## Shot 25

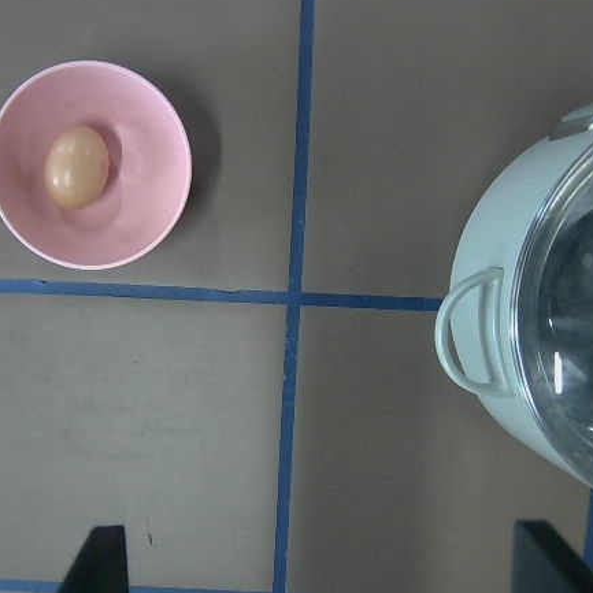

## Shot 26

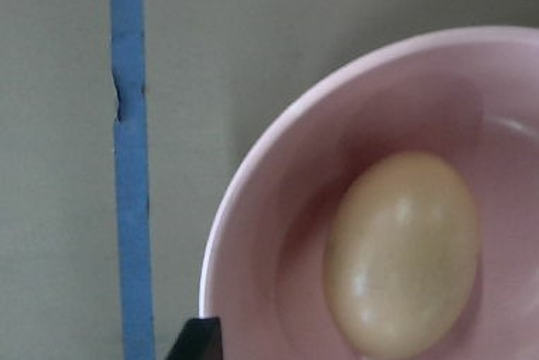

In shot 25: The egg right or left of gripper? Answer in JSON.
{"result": "left"}
